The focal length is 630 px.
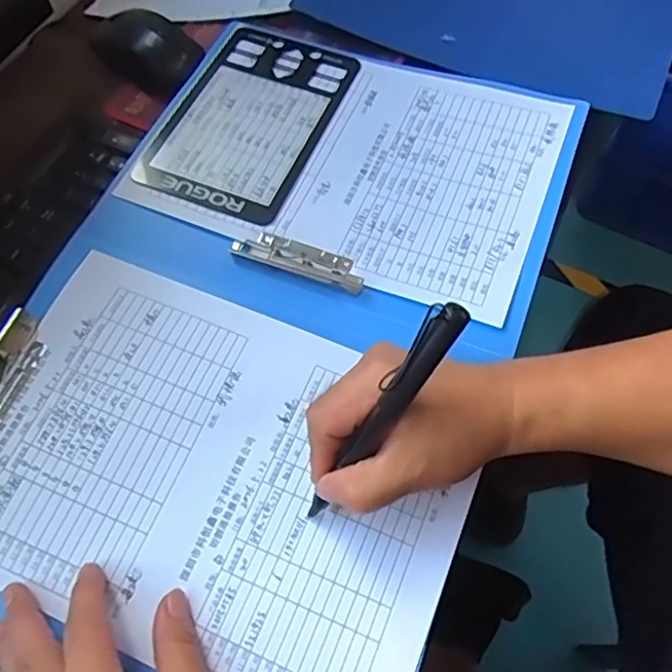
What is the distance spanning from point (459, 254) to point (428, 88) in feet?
0.54

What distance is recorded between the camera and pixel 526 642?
0.90 metres

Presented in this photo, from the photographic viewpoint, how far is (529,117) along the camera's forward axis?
49.6 cm

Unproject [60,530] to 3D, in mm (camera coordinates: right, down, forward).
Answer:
(-160, 113, 367)

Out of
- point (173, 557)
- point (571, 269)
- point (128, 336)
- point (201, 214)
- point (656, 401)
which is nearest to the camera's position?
point (656, 401)

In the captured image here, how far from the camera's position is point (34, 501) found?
37.2 centimetres

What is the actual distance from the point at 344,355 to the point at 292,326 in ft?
0.13

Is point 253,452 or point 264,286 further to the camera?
point 264,286

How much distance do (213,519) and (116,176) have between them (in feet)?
0.88

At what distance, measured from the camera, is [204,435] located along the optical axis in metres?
0.39

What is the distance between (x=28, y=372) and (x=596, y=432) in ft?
1.11

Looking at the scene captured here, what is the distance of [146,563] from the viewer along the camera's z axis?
36.4cm

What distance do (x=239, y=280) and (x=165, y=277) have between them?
1.98 inches

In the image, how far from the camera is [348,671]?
33.5 cm

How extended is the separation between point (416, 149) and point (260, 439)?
257mm

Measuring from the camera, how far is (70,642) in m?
0.31

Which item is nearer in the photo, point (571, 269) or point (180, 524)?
point (180, 524)

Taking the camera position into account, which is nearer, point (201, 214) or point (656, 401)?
point (656, 401)

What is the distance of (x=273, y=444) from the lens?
38.8cm

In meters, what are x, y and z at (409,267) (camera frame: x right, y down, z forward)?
(0.051, -0.048, 0.443)

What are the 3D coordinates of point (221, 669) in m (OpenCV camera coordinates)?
(-0.061, 0.177, 0.336)

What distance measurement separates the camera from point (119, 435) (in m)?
0.39

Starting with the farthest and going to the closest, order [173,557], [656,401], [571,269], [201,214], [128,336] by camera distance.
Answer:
[571,269] → [201,214] → [128,336] → [173,557] → [656,401]
